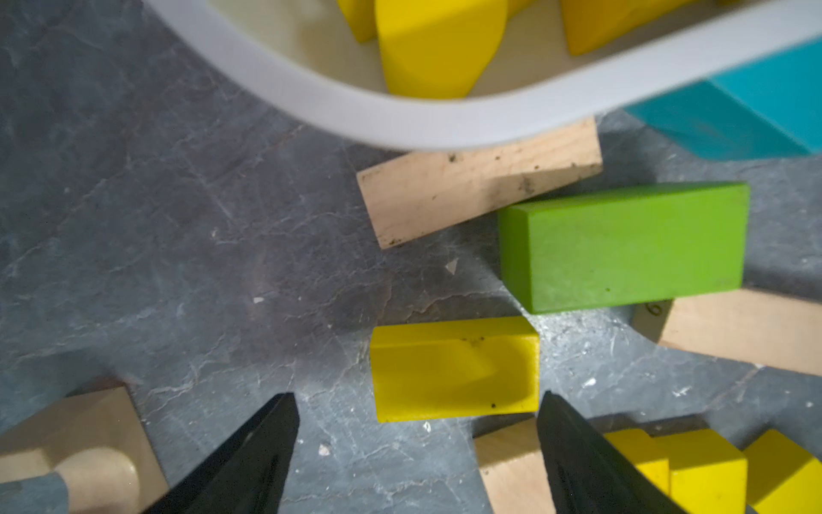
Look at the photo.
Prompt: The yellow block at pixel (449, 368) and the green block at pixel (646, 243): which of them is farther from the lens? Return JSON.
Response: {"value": "yellow block"}

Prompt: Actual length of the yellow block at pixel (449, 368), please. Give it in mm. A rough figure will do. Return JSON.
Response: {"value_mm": 57}

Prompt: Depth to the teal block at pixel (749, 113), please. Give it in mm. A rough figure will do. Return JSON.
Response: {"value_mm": 74}

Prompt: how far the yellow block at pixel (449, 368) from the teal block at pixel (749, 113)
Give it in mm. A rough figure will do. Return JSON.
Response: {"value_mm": 106}

